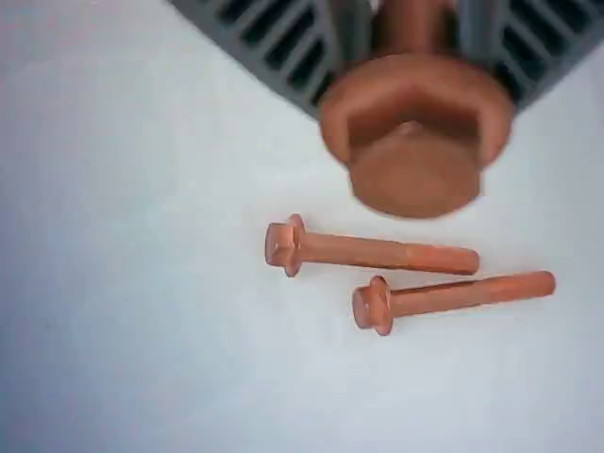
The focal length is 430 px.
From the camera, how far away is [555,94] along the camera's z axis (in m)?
0.285

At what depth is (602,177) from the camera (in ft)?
0.888

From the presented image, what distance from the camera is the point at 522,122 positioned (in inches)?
11.26

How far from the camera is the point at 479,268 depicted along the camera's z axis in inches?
10.75

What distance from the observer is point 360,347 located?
0.907 feet

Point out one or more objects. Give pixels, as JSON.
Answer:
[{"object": "held bolt", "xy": [415, 141]}, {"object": "white sheet", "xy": [114, 283]}]
